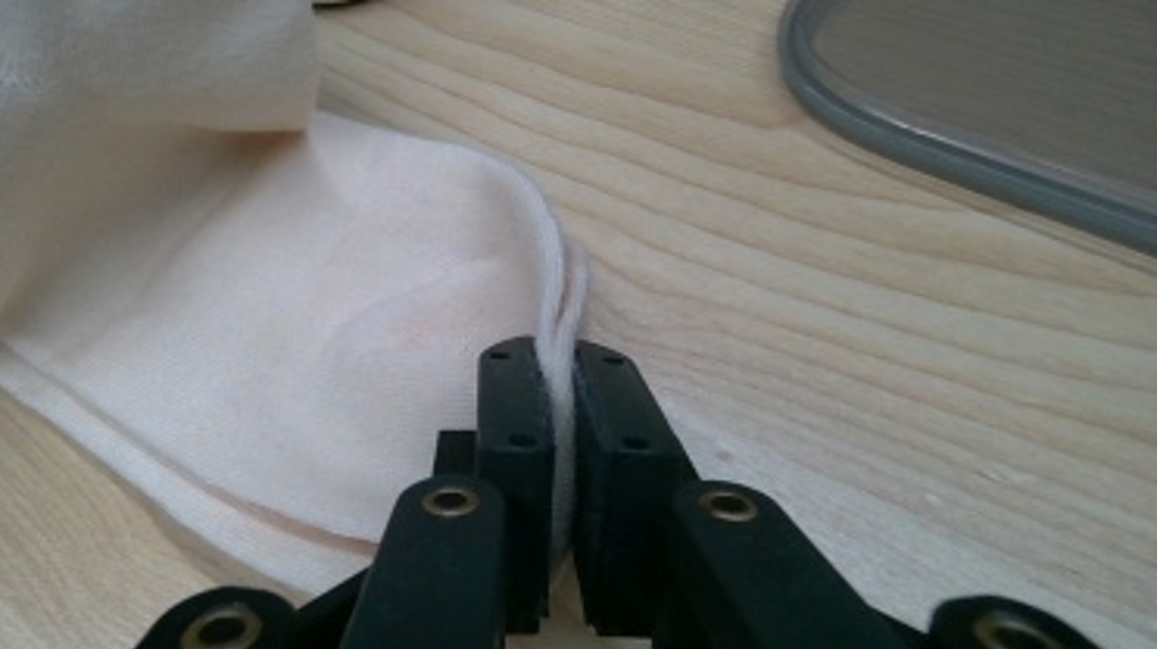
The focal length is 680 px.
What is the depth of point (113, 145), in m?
0.104
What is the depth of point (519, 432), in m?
0.076
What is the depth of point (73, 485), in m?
0.116
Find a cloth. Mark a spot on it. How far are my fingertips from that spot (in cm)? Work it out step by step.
Where the fingertips would meet: pixel (548, 413), depth ≈ 11.2 cm
Cloth: pixel (226, 269), depth ≈ 11.9 cm
Forward = object depth - fingertip depth = 11.9 - 11.2 = 0.7 cm
Right of the fingertips ≈ -5.6 cm
Down from the fingertips ≈ -2.5 cm
Distance = √(forward² + right² + down²) = √(0.7² + (-5.6)² + (-2.5)²) = 6.2 cm
